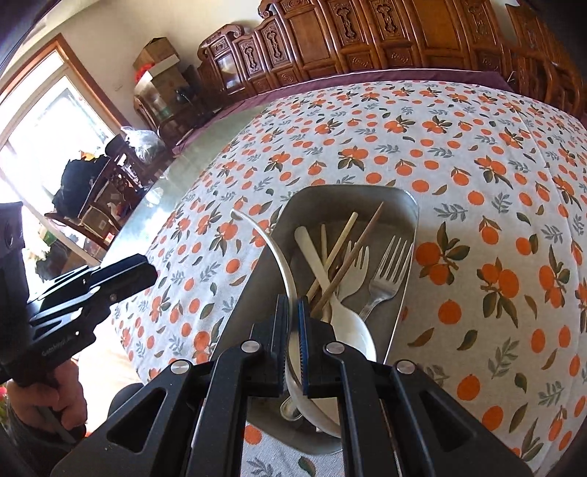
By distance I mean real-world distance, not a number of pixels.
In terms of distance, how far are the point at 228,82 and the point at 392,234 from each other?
5.897 ft

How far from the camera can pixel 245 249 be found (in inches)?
11.34

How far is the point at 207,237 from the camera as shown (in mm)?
342

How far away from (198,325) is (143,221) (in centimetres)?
46.1

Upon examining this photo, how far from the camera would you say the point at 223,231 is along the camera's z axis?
331 mm

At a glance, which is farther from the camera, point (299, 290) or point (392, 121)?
point (392, 121)

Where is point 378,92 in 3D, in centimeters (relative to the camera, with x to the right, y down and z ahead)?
(20.1, -36.1, 40.7)

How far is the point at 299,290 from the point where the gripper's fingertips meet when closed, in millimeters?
91

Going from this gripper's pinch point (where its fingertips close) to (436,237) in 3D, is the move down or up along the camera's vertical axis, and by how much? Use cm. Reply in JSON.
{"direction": "up", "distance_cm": 4.7}

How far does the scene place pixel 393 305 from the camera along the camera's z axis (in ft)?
0.57

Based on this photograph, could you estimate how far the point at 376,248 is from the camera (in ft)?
0.68

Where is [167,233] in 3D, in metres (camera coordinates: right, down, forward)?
(-0.259, -0.029, 0.420)

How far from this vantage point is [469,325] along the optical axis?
13.3cm

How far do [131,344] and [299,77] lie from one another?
4.851 feet

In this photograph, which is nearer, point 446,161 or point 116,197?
point 446,161

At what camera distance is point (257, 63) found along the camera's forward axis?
1.13 metres

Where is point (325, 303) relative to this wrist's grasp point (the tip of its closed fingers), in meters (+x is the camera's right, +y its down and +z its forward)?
(0.025, 0.008, 0.047)

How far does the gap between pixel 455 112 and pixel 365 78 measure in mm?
722

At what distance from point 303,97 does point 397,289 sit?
61.7 centimetres

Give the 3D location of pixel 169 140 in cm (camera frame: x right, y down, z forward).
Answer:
(-94.3, -82.1, 140.7)

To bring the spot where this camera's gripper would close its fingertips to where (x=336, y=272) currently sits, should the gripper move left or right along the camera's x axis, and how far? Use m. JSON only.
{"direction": "right", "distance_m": 0.038}

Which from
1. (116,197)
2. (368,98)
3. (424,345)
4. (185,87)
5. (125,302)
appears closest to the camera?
(424,345)

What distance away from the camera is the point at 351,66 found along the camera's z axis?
893 mm

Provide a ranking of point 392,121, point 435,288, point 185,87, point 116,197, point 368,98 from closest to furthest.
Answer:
1. point 435,288
2. point 392,121
3. point 368,98
4. point 116,197
5. point 185,87

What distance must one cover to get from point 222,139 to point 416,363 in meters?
0.71

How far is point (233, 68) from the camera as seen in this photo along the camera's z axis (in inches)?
48.56

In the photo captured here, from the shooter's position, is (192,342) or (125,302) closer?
(192,342)
